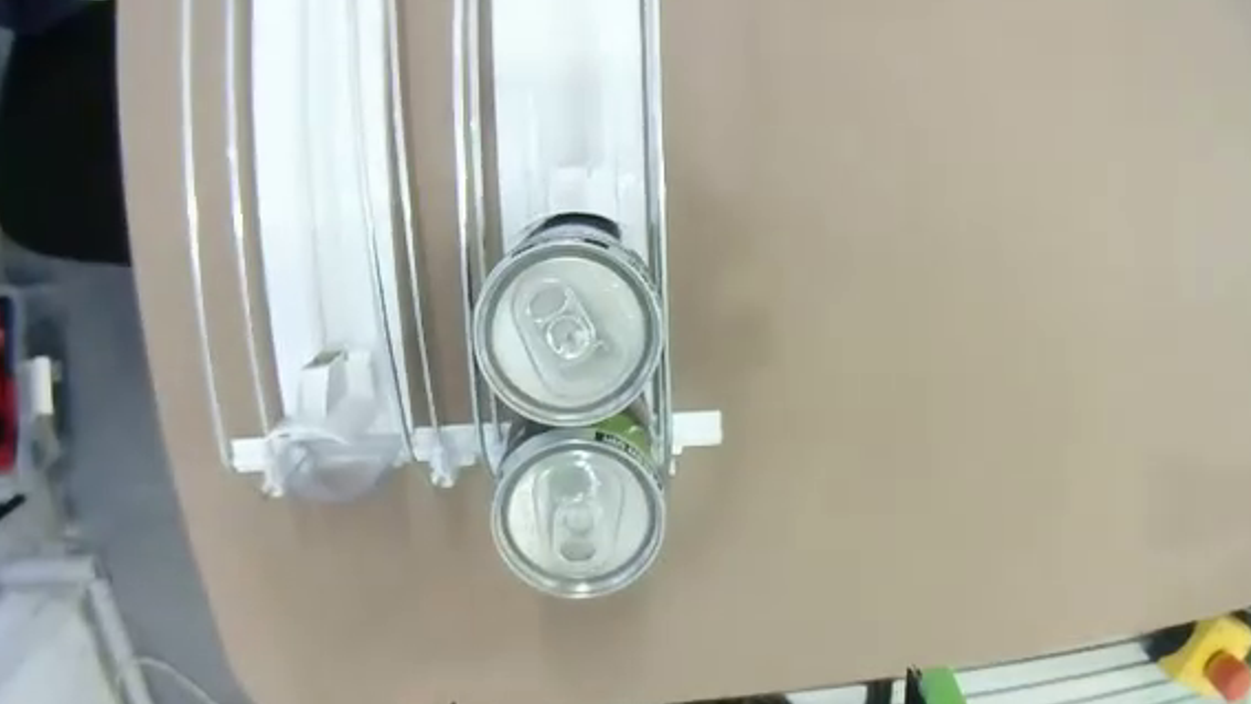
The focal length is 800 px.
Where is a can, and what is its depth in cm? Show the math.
Location: (568, 321)
Edge pixels: (501, 397), (638, 260)
Size in the image = sqrt((638 - 501)^2 + (397 - 260)^2) = 194 px
Actual size: about 5.6 cm
Depth = focal length * actual size / size in the image = 800 * 5.6 / 194 = 23.1 cm
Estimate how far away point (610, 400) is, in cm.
23.3
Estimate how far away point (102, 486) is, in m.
1.292
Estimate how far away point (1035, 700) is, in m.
0.647
